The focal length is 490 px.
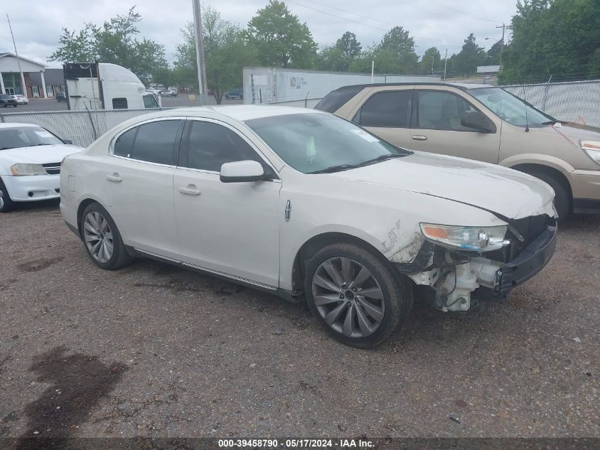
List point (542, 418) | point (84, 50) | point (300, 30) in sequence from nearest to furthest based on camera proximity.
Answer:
point (542, 418) < point (84, 50) < point (300, 30)

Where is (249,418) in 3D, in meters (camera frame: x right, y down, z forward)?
(-0.29, 1.11, 2.79)

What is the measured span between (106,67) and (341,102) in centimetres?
1542

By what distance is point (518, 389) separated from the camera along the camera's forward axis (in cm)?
295

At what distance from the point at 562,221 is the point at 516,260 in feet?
12.1

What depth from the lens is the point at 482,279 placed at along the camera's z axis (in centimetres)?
308

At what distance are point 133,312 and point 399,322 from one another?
234 centimetres

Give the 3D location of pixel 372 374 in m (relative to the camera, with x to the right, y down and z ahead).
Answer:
(0.47, 0.97, 3.17)

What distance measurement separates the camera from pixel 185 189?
4.14 metres

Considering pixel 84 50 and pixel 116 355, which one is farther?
pixel 84 50

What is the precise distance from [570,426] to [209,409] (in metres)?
2.01

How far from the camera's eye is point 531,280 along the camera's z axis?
14.8ft

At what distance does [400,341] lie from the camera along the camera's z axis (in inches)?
139

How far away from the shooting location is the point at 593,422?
264cm

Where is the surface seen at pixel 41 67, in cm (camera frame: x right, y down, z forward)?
(-3672, -2243, 6897)

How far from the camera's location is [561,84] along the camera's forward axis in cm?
1239

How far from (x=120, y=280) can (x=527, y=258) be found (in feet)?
12.4

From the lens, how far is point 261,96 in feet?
77.3

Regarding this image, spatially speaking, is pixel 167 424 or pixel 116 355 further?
pixel 116 355

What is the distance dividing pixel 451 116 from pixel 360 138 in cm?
255

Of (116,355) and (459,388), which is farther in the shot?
(116,355)

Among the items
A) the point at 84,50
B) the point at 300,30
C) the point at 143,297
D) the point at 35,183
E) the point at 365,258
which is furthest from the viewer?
the point at 300,30

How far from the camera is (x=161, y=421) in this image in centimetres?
279
